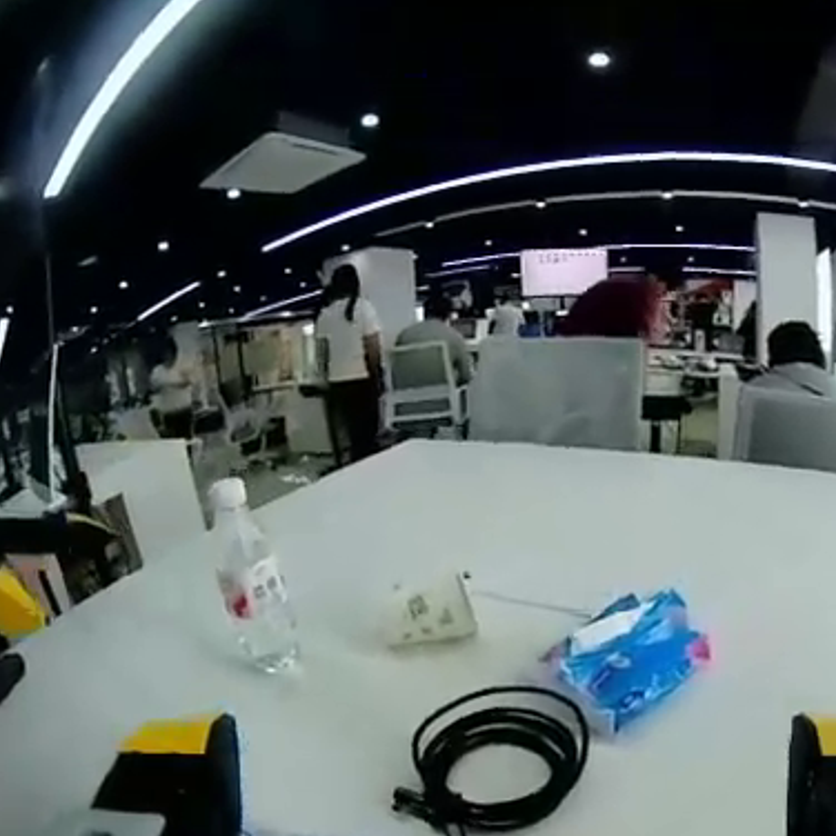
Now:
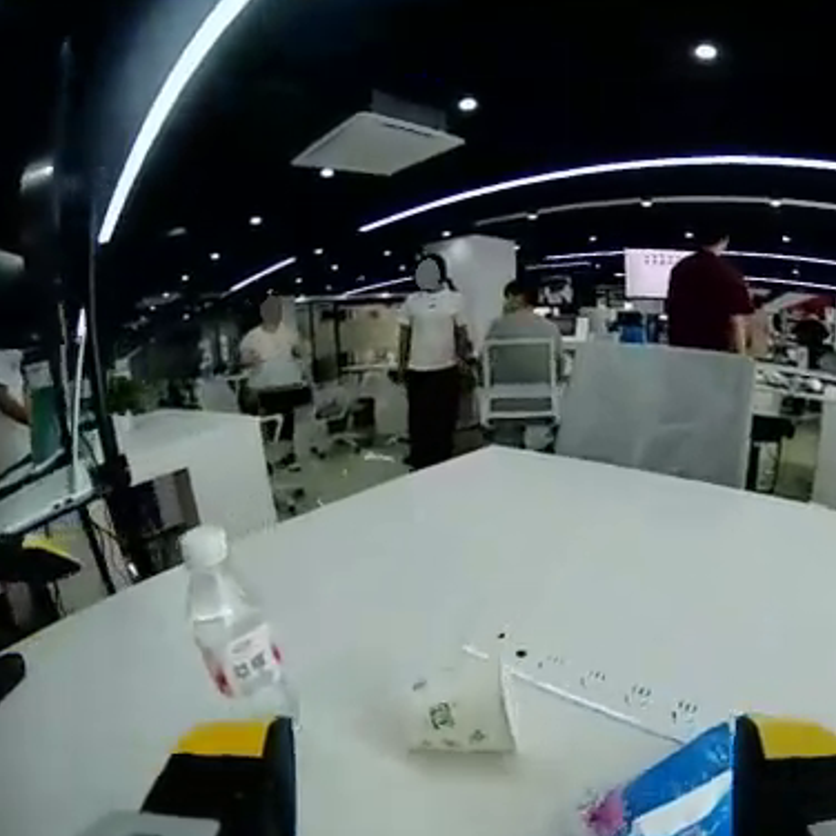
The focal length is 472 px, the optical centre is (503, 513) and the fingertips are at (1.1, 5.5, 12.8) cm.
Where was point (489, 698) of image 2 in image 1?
[452, 585]
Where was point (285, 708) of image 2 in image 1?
[288, 625]
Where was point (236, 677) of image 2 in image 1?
[254, 597]
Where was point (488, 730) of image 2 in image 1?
[455, 613]
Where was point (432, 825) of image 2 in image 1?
[423, 690]
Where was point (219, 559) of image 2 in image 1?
[239, 502]
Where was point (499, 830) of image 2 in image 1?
[475, 681]
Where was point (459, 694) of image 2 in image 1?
[428, 589]
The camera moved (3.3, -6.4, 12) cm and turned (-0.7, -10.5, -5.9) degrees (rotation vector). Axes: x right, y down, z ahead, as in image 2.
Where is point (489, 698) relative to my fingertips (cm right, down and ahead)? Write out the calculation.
Match in image 1: (452, 585)
Lens distortion: too large to triangulate
Depth ≈ 29.1 cm
Right of the camera ≈ -0.9 cm
Down from the camera ≈ 12.0 cm
From the fingertips = (right, down, depth) − fingertips = (-0.9, 12.0, 29.1) − (1.1, 5.5, 12.8) = (-2.0, 6.5, 16.3) cm
Would closing now pinch that exact spot? no
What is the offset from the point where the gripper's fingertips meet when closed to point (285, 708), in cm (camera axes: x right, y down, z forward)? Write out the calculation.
Match in image 1: (288, 625)
Lens distortion: too large to triangulate
Depth ≈ 30.9 cm
Right of the camera ≈ -16.6 cm
Down from the camera ≈ 14.8 cm
From the fingertips = (right, down, depth) − fingertips = (-16.6, 14.8, 30.9) − (1.1, 5.5, 12.8) = (-17.7, 9.3, 18.1) cm
Would closing now pinch that exact spot? no
